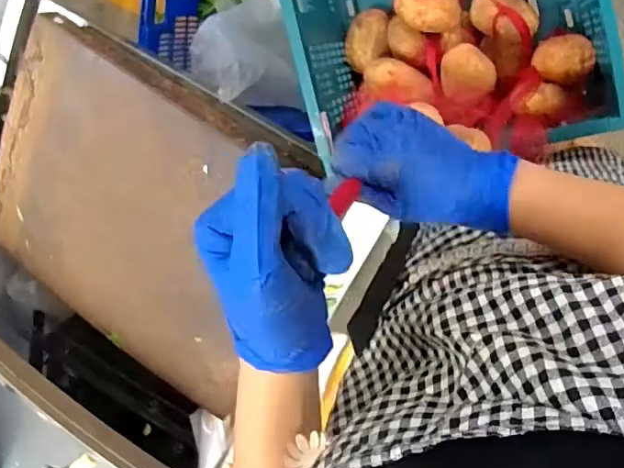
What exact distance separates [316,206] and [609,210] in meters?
0.203

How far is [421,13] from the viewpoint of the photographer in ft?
2.338

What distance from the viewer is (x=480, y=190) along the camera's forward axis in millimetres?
383

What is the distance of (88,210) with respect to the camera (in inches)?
35.16

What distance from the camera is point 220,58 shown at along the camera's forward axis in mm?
871

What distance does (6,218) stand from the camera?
959mm

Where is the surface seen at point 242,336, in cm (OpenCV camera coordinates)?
(-3.6, 5.2, 28.5)

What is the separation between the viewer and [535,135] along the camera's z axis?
2.086ft

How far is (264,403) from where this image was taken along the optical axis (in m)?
0.303

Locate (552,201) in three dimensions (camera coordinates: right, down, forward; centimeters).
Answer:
(16.2, -2.2, 35.9)

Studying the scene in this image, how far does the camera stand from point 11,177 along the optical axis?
923mm

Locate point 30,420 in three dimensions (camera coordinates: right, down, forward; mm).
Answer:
(-481, 300, 824)

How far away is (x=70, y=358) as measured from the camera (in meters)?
1.396
